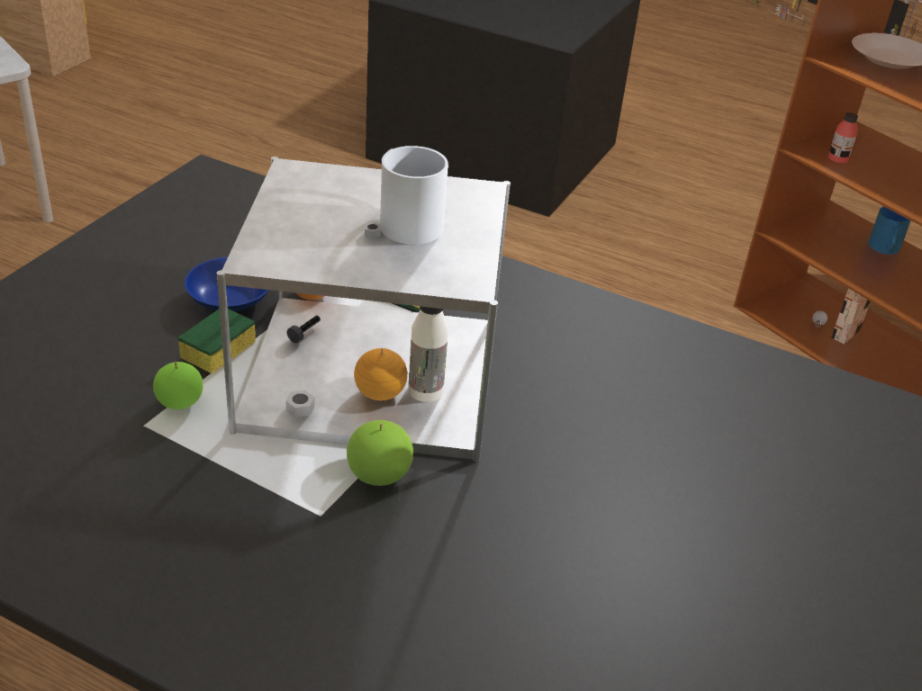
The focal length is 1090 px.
<question>Estimate the real-world distance between the nut at x=372, y=229 and the sponge at x=209, y=342. No need to be exact. Say it as you would aloud.</question>
<answer>Thirty-one centimetres.</answer>
<question>From this vantage point, how far off is the sponge at x=209, y=342? No need to be exact. Say it as you would aloud.</question>
<answer>One hundred forty-eight centimetres.</answer>
<question>What's the camera's distance to the mug at x=412, y=196? No need to be exact. Say it as you would aloud.</question>
<answer>One hundred twenty-eight centimetres.</answer>
<question>Figure out whether the bolt at x=299, y=331 or the spot at x=619, y=21 is nearer the camera.</question>
<answer>The bolt at x=299, y=331.</answer>
<question>How far do you reckon the spot at x=619, y=21 is from the spot at x=619, y=67? No need to be exact. Say it as you would aloud.</question>
<answer>Twenty centimetres.</answer>
<question>Would the spot at x=772, y=146 be farther from the viewpoint than the nut at x=372, y=229? Return a boolean.</question>
<answer>True</answer>
<question>So how far away from us is the spot at x=101, y=645 in this picture? No need to be exact. Say it as you would aloud.</question>
<answer>One hundred thirteen centimetres.</answer>
